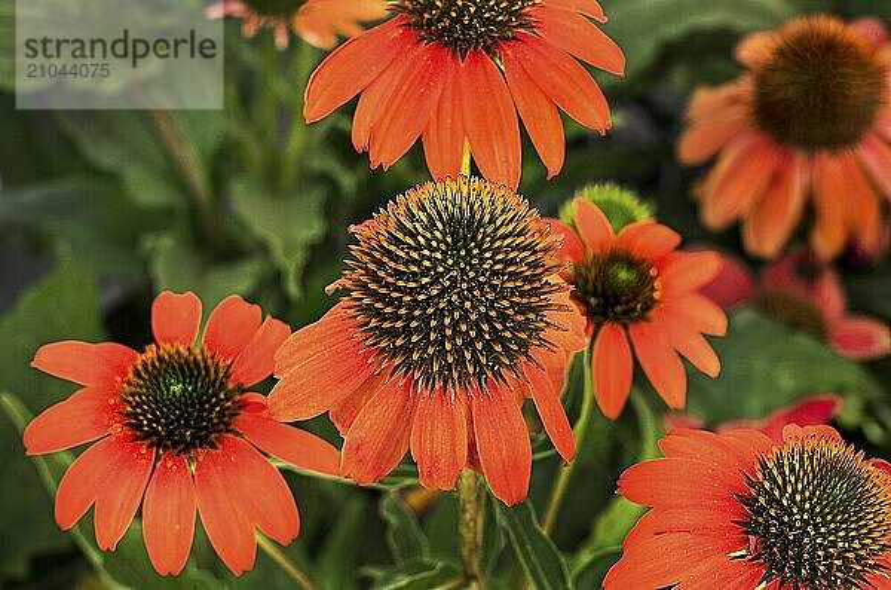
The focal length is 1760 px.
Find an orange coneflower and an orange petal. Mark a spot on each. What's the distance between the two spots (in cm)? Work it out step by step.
Orange coneflower: at (441, 341), depth ≈ 35.1 cm
Orange petal: at (224, 507), depth ≈ 36.6 cm
Gap across the image ≈ 5.7 cm
Depth gap = 36.6 − 35.1 = 1.5 cm
Total distance = √(gap across the image² + depth gap²) = √(5.7² + 1.5²) = 5.9 cm
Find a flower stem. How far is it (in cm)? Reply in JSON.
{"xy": [579, 445], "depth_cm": 42.5}
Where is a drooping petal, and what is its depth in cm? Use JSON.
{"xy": [490, 119], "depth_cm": 36.3}
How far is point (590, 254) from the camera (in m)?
0.404
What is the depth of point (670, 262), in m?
0.412
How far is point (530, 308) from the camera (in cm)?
35.3
